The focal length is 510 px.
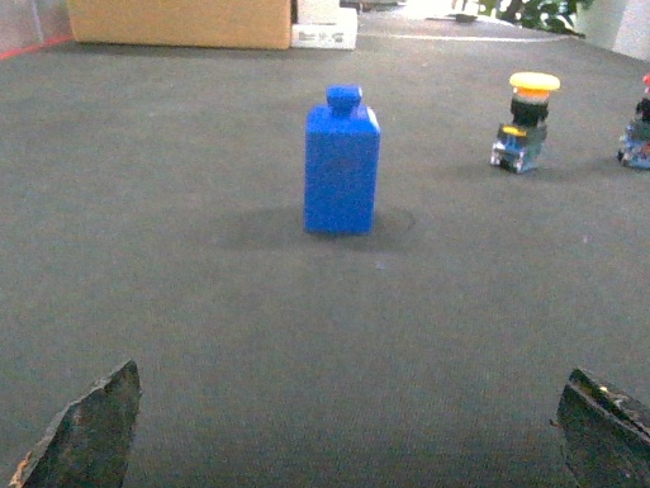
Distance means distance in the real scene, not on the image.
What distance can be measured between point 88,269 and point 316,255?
140 millimetres

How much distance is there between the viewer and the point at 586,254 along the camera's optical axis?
13.52 inches

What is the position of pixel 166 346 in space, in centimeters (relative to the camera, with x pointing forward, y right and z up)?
(24.6, -7.8, -5.1)

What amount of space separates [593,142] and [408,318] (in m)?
0.41

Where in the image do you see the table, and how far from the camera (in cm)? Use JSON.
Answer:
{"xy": [143, 276], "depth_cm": 29.7}

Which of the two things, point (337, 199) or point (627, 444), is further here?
point (337, 199)

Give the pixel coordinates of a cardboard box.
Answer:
(180,4)

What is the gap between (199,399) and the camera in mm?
219

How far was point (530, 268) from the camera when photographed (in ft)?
1.06

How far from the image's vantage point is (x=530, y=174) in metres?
0.47

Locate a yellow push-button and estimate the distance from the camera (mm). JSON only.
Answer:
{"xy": [530, 118], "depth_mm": 452}

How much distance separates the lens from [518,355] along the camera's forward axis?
0.828 feet

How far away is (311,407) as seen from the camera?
220 millimetres

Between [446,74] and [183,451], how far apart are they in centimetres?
87.0

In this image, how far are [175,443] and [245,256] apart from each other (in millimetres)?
140

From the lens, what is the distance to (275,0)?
106.3cm

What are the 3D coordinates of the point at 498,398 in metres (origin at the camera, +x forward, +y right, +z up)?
(0.228, 0.078, -0.070)

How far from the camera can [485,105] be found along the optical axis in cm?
72.3

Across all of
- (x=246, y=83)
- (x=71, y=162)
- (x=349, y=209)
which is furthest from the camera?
(x=246, y=83)

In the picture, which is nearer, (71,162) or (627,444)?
(627,444)
